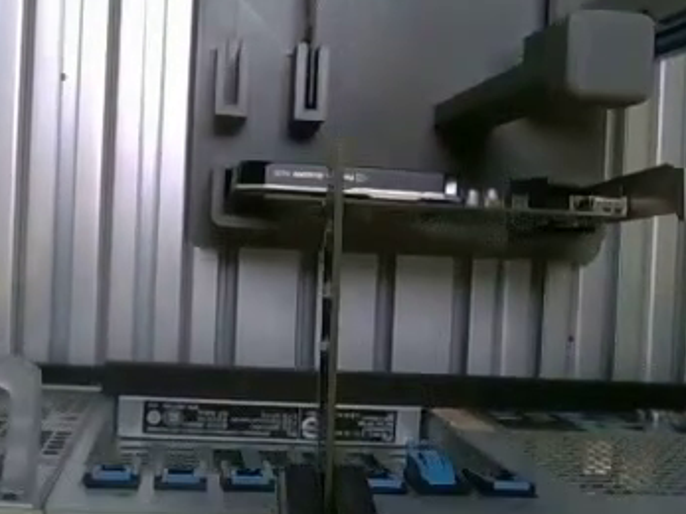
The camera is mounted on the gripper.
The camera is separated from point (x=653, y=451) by 324 mm.
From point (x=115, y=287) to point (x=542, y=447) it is 202 mm.
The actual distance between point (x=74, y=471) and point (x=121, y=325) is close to 140 mm.
